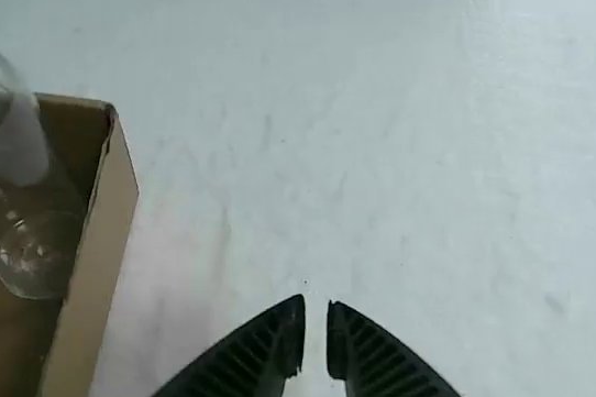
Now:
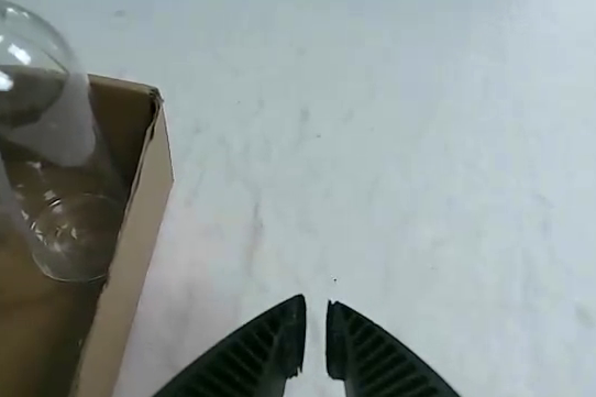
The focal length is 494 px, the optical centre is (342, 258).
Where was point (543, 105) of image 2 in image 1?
[507, 97]
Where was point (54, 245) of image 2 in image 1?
[21, 264]
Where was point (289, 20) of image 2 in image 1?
[251, 27]
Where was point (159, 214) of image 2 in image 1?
[125, 228]
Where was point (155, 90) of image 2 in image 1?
[110, 106]
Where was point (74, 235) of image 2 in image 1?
[40, 253]
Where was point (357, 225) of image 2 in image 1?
[326, 227]
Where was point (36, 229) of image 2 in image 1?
[1, 249]
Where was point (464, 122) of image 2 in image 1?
[429, 119]
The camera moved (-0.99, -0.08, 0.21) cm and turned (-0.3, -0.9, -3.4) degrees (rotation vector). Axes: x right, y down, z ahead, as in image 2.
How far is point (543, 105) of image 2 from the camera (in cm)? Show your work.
Match in image 1: (507, 97)
Lens distortion: small
Corrected for the turn = (507, 97) rotated by (0.3, 0.9, 3.4) degrees = (525, 104)
Shift in x = 525 − 543 = -18 px
Pixels from centre = 525 − 342 = 183 px
Depth = (focal length × move right − pixels from centre × move ahead) ÷ shift = (494 × (-0.99) − 183 × 0.21) ÷ (-18) = (-489.06 − 38.43) ÷ (-18) = -527.49 ÷ (-18) = 29.3 cm
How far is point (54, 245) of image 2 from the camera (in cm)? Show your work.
Match in image 1: (21, 264)
Lens distortion: small
Corrected for the turn = (21, 264) rotated by (0.3, 0.9, 3.4) degrees = (32, 243)
Shift in x = 32 − 54 = -22 px
Pixels from centre = 32 − 342 = -310 px
Depth = (focal length × move right − pixels from centre × move ahead) ÷ shift = (494 × (-0.99) − (-310) × 0.21) ÷ (-22) = (-489.06 − (-65.1)) ÷ (-22) = -423.96 ÷ (-22) = 19.3 cm
